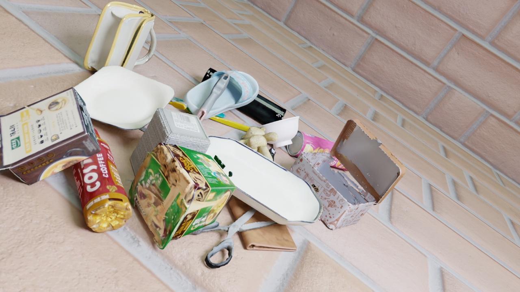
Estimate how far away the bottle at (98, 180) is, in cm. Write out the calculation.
Edge pixels: (94, 130), (125, 222)
Physical span ≈ 13.9 cm
Span in pixels = √((125 − 94)² + (222 − 130)²) = 97 px
Focal length ≈ 370 px
Distance = focal length × physical span ÷ span in pixels = 370 × 13.9 ÷ 97 = 53.0 cm
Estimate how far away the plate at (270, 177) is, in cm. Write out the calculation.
Edge pixels: (207, 150), (318, 219)
Physical span ≈ 24.4 cm
Span in pixels = √((318 − 207)² + (219 − 150)²) = 131 px
Distance = focal length × physical span ÷ span in pixels = 370 × 24.4 ÷ 131 = 68.9 cm
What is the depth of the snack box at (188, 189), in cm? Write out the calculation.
Edge pixels: (140, 213), (220, 166)
Physical span ≈ 13.9 cm
Span in pixels = √((220 − 140)² + (213 − 166)²) = 93 px
Distance = focal length × physical span ÷ span in pixels = 370 × 13.9 ÷ 93 = 55.3 cm
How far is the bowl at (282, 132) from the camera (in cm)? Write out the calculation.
Edge pixels: (261, 127), (298, 116)
Physical span ≈ 10.1 cm
Span in pixels = √((298 − 261)² + (127 − 116)²) = 39 px
Distance = focal length × physical span ÷ span in pixels = 370 × 10.1 ÷ 39 = 95.8 cm
